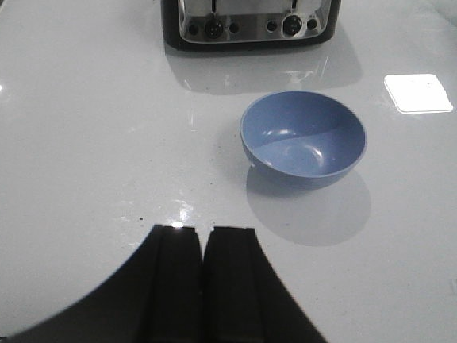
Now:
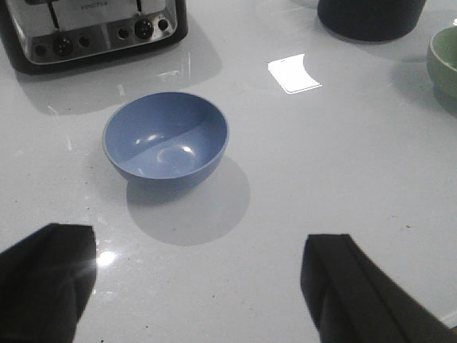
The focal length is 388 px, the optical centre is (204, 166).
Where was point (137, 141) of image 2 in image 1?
[269, 132]
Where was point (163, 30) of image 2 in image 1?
[311, 29]
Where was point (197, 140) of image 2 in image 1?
[326, 144]
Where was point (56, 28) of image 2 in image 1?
[212, 12]
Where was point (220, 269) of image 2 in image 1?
[328, 275]
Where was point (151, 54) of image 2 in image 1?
[292, 50]
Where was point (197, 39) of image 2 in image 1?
[340, 43]
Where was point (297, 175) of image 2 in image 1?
[424, 204]
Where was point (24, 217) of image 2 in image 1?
[155, 176]
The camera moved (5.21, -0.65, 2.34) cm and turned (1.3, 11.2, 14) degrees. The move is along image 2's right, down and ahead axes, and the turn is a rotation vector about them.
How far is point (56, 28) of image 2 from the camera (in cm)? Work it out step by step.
Same point in image 1: (212, 12)
Lens distortion: small
Without the rotation = (212, 12) rotated by (-1.3, -11.2, -14) degrees = (99, 30)
Disparity in x = 99 − 56 = 43 px
Pixels from centre = 99 − 204 = -105 px
Depth = (focal length × move right − pixels from centre × move ahead) ÷ disparity = (388 × 5.21 − (-105) × 2.34) ÷ 43 = (2021.48 − (-245.7)) ÷ 43 = 2267.18 ÷ 43 = 52.7 cm
